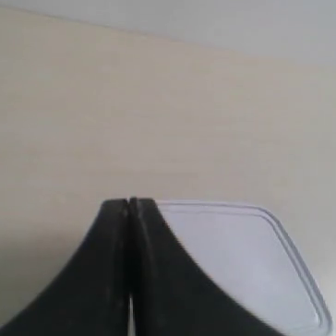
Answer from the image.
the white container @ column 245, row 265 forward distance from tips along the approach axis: 277 mm
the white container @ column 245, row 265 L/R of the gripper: right
